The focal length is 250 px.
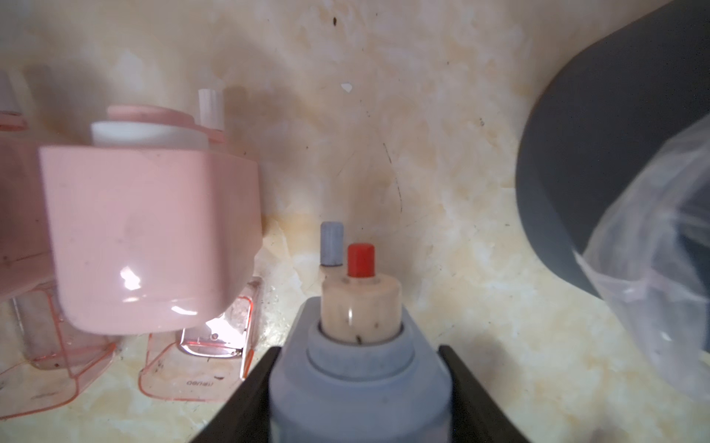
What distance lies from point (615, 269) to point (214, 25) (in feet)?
0.77

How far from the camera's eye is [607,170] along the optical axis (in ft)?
0.40

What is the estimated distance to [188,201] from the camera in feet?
0.29

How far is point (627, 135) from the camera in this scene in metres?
0.12

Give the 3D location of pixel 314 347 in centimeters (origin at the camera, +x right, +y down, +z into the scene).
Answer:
(-1.3, 3.4, 7.1)

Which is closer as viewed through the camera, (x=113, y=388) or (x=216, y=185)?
(x=216, y=185)

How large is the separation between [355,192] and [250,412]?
0.423ft

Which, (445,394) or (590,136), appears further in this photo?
(590,136)

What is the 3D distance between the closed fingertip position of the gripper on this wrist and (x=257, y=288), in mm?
106

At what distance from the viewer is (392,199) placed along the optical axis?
0.18 metres

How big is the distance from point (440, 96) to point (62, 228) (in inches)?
7.84

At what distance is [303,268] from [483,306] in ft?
0.50

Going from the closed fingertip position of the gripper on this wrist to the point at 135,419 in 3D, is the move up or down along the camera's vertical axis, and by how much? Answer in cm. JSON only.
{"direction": "down", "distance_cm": 8.2}

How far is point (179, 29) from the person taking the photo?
14.4 cm

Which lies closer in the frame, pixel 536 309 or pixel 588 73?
pixel 588 73

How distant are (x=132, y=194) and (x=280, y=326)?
0.424ft

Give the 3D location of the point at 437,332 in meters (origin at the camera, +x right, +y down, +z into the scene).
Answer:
(0.065, 0.087, 0.205)

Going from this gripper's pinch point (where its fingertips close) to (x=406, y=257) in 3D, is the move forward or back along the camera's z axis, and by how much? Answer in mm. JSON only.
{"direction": "forward", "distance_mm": 95}

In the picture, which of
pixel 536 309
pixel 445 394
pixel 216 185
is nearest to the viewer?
pixel 445 394

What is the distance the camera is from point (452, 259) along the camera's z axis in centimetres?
19.7

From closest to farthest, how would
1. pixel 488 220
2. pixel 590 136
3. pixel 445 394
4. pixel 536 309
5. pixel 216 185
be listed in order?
pixel 445 394, pixel 216 185, pixel 590 136, pixel 488 220, pixel 536 309

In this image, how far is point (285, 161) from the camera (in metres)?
0.16

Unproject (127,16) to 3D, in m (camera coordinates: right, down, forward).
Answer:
(-0.129, -0.105, 0.139)

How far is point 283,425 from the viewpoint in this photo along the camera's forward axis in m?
0.06

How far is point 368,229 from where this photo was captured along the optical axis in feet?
0.59

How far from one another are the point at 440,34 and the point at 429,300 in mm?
180

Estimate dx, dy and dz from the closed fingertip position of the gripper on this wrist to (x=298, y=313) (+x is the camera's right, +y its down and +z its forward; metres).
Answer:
(-0.027, -0.011, 0.017)
